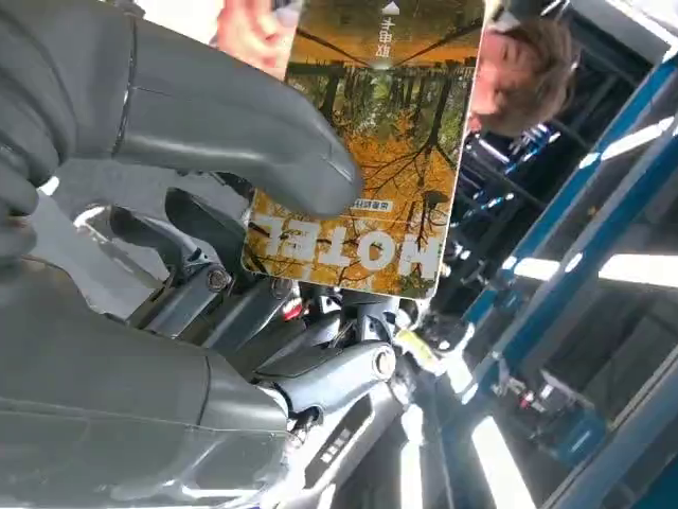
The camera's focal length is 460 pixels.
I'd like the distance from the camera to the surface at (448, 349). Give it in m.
2.103 metres
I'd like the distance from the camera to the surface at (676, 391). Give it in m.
1.987 metres
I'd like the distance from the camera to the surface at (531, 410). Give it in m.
2.055 metres
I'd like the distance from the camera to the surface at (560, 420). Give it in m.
1.996 metres
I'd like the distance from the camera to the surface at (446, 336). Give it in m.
2.109 metres
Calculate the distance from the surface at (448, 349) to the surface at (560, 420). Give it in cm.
57.8 centimetres
